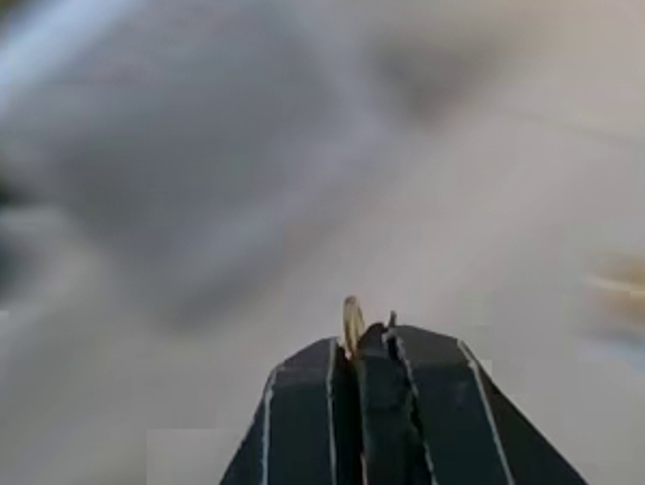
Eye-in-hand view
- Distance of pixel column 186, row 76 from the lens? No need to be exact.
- Maybe 15 inches.
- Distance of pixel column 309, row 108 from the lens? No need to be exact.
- Maybe 16 inches.
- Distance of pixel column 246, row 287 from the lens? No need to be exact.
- Maybe 16 inches.
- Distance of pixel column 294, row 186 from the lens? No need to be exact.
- Maybe 17 inches.
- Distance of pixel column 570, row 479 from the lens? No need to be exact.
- Maybe 3 inches.
